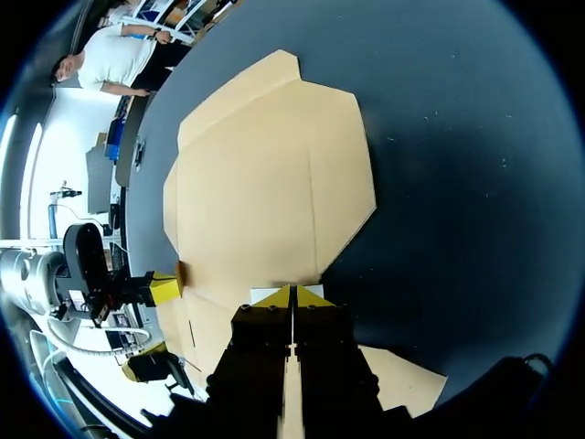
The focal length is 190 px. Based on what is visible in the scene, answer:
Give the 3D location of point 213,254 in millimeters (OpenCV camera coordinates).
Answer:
(-74, 32, 164)

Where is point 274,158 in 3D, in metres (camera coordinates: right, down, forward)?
(-0.013, -0.040, 0.123)

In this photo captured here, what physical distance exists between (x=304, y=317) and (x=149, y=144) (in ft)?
1.633

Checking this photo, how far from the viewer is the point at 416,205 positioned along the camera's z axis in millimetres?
79

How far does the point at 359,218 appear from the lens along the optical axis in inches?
3.65

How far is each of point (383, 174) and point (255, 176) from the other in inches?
3.37

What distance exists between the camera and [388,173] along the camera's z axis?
0.281 feet

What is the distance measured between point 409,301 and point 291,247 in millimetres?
75

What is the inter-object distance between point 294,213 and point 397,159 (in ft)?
0.214

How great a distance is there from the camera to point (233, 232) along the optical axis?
0.146 metres

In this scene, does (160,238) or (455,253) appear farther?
(160,238)

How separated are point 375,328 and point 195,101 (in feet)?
1.022

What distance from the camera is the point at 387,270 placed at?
8.6 cm

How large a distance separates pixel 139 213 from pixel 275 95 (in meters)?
0.448

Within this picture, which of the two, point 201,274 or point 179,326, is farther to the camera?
point 179,326

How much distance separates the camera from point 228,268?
0.498 feet

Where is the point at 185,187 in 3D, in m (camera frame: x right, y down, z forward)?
(-0.128, -0.038, 0.198)

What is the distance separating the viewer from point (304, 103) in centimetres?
10.9

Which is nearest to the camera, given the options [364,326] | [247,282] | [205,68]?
[364,326]

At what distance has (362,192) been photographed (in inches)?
3.61

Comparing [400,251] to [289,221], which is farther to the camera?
[289,221]

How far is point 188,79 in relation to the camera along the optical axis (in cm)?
23.6

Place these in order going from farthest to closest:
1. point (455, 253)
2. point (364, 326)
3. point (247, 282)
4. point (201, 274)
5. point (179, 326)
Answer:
point (179, 326), point (201, 274), point (247, 282), point (364, 326), point (455, 253)
